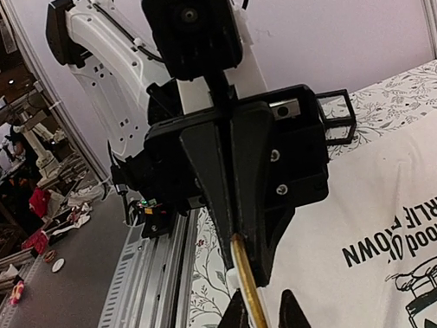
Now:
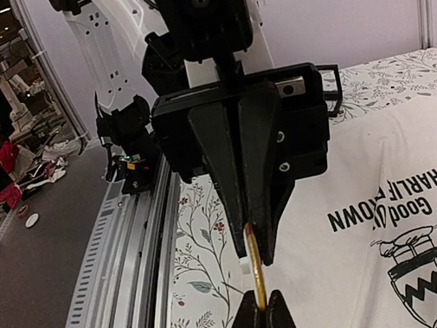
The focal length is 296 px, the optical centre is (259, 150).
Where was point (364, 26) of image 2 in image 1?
[373, 44]
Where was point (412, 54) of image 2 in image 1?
[425, 66]
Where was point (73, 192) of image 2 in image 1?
[96, 237]
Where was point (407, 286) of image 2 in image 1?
[426, 321]
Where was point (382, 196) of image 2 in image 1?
[398, 224]
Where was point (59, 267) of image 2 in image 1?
[82, 311]
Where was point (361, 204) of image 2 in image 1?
[377, 235]
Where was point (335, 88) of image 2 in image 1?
[348, 113]
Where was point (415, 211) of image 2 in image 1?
[435, 237]
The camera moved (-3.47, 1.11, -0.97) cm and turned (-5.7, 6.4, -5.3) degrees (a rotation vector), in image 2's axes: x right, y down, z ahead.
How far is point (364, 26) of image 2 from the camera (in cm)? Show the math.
Match in image 1: (373, 44)
Lens distortion: too large to triangulate
Estimated depth: about 69.8 cm
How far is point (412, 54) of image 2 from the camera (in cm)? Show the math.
Match in image 1: (425, 66)
Lens distortion: too large to triangulate
Estimated depth: about 68.0 cm
